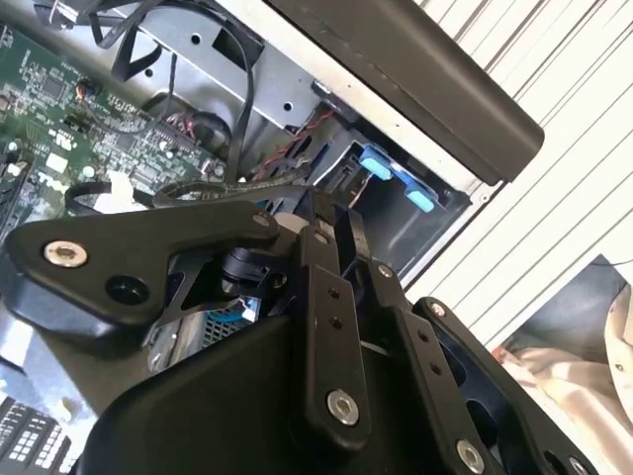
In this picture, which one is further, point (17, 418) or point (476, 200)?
point (17, 418)

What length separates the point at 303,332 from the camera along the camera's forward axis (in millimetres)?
78

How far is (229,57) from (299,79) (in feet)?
0.13

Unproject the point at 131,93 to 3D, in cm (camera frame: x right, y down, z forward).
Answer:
(-14.2, -11.0, 29.9)

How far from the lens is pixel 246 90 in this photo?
22.5cm

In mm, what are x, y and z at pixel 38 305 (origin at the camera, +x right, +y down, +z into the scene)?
(-44, 11, 61)

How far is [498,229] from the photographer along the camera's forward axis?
1.342 feet

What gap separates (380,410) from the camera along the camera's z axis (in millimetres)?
76

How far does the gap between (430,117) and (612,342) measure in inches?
27.03

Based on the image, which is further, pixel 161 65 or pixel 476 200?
pixel 161 65

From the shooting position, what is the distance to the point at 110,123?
0.977 feet

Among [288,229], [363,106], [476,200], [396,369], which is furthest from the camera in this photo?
[476,200]

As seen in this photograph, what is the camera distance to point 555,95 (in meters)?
0.35

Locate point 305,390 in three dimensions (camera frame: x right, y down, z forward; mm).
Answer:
(-2, 25, 64)

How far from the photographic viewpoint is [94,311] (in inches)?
2.42

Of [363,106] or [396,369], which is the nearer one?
[396,369]

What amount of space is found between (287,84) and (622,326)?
71.2 cm

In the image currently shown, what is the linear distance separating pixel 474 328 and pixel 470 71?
0.37m

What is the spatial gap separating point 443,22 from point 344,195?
20.0cm

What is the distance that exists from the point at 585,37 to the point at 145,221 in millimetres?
395

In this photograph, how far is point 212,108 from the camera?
1.020 ft

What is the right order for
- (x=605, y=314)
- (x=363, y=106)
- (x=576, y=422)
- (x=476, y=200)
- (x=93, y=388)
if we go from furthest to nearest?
(x=605, y=314) > (x=576, y=422) > (x=476, y=200) > (x=363, y=106) > (x=93, y=388)

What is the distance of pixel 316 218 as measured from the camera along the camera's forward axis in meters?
0.13
